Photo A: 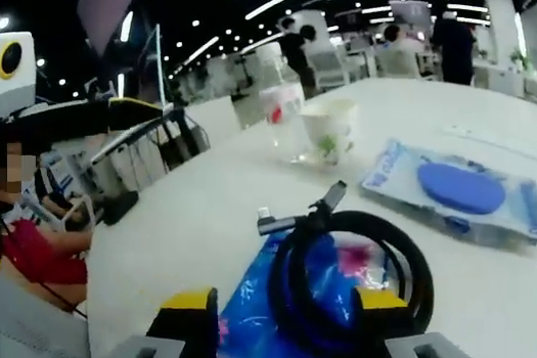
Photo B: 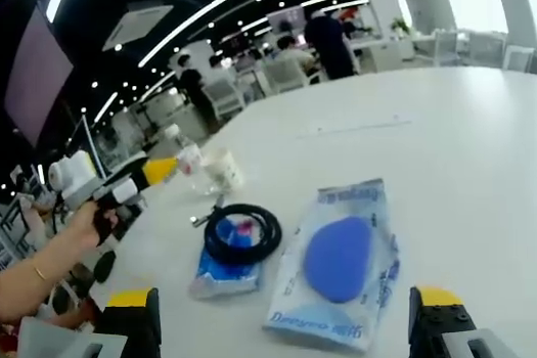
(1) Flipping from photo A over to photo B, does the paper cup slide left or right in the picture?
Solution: left
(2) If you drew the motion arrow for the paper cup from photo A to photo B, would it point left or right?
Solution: left
